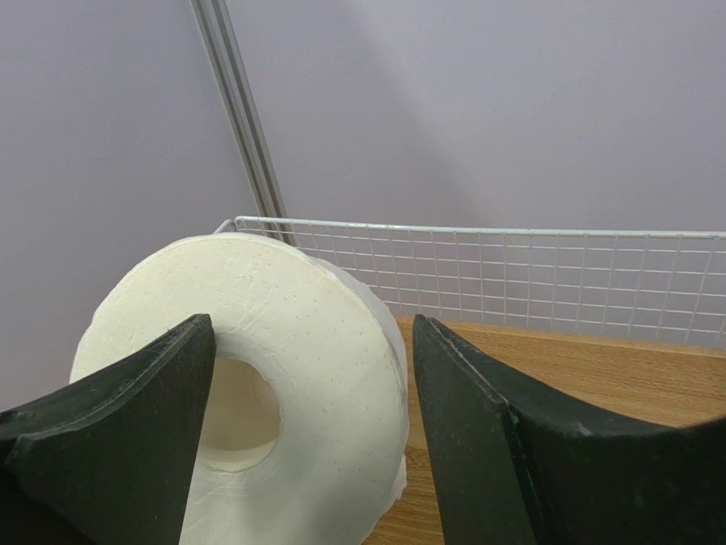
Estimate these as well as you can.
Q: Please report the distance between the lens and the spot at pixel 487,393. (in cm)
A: 8.9
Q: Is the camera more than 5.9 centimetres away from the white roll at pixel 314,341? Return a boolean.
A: True
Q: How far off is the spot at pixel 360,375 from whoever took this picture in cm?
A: 14.1
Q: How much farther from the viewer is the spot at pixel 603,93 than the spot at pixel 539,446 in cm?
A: 34.9
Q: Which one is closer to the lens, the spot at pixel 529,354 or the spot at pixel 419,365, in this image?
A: spot at pixel 419,365
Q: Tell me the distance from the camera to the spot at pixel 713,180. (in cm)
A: 40.7
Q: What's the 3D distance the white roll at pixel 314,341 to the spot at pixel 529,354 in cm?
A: 18.7
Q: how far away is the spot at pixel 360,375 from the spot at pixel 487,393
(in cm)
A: 5.8
